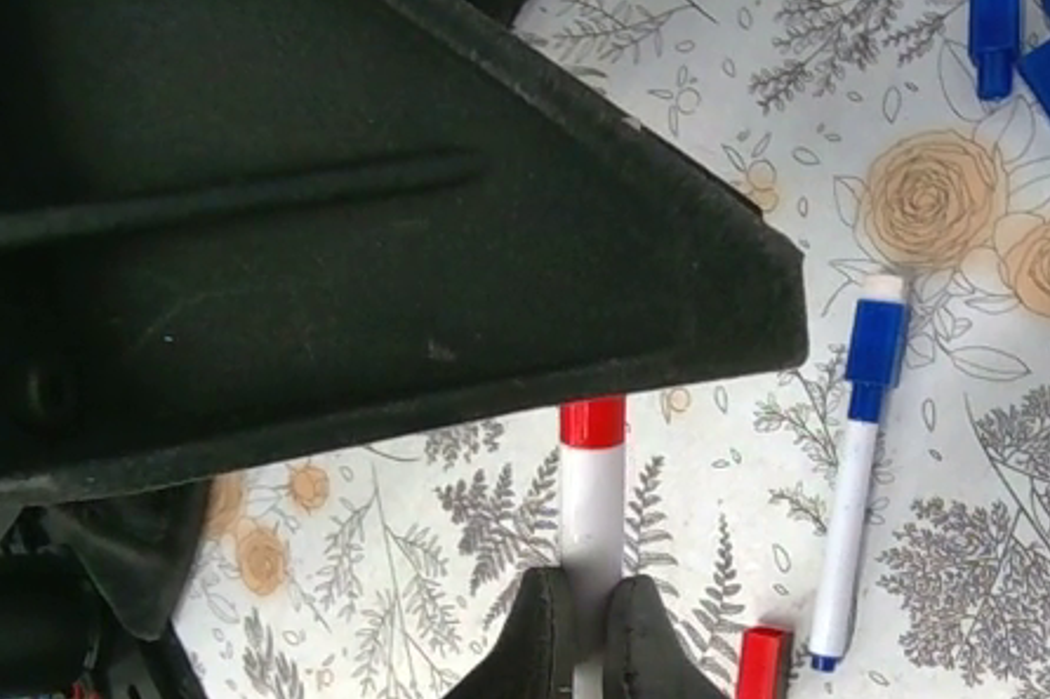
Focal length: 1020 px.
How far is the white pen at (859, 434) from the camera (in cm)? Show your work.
True size ~ 11.3 cm
Opposite edges: (815, 670), (889, 277)
Size in pixels = sqrt((889 - 815)**2 + (670 - 277)**2) = 400 px
Distance from the camera = focal length * true size / size in pixels = 1020 * 11.3 / 400 = 28.8 cm
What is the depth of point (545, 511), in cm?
34.3
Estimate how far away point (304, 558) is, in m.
0.398
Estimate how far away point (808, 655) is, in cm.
29.7
